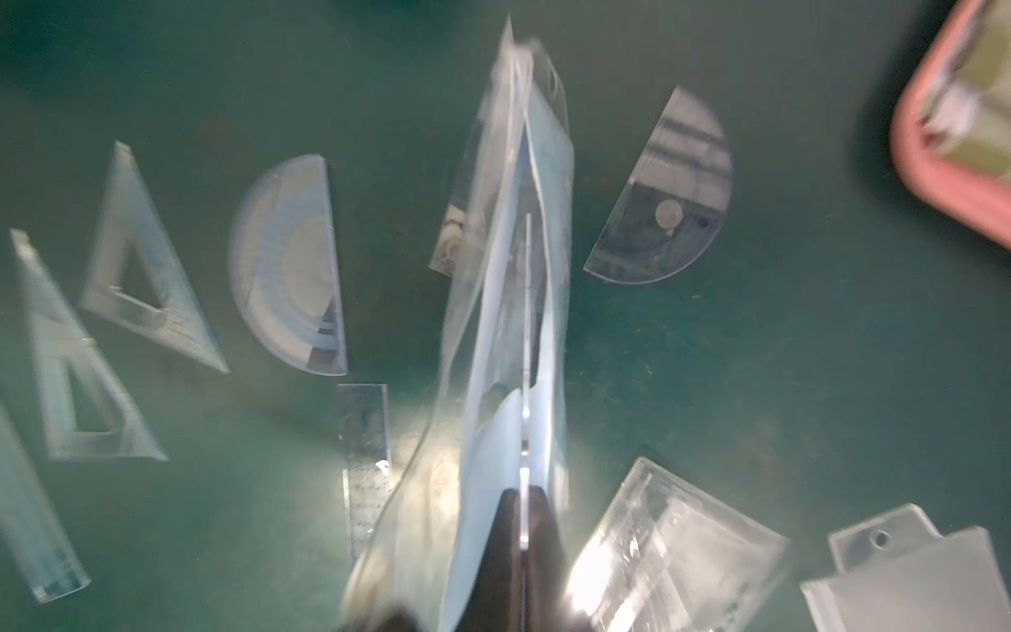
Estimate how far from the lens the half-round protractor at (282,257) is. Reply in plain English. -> Around 187 mm.
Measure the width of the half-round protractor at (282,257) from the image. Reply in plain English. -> 60 mm
